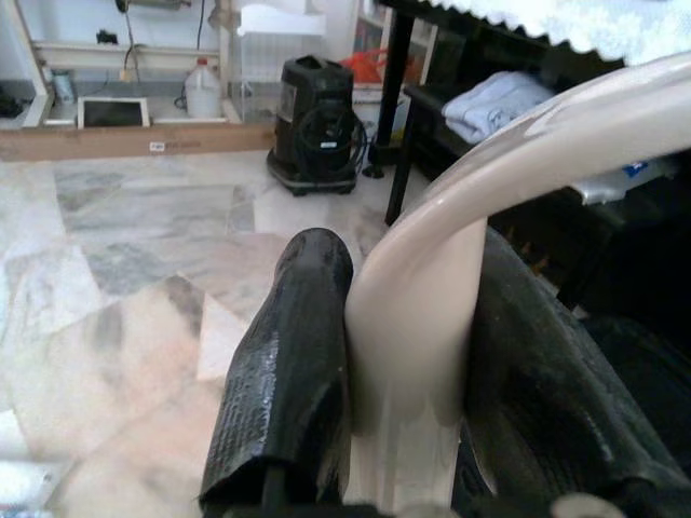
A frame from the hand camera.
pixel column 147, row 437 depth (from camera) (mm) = 828
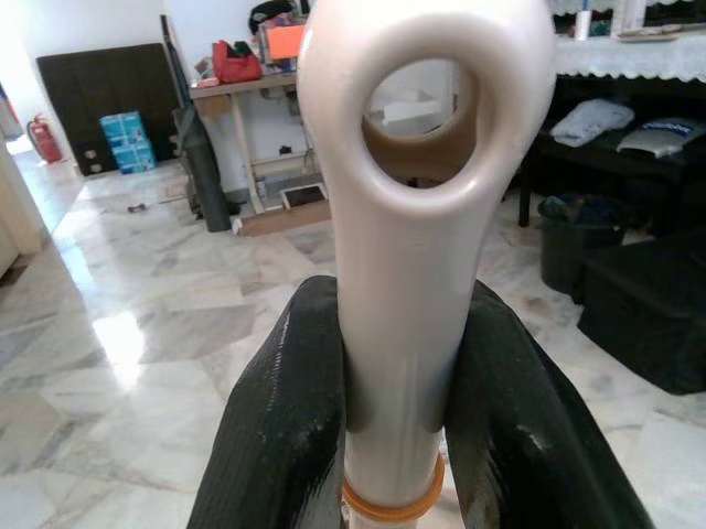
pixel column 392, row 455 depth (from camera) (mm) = 85
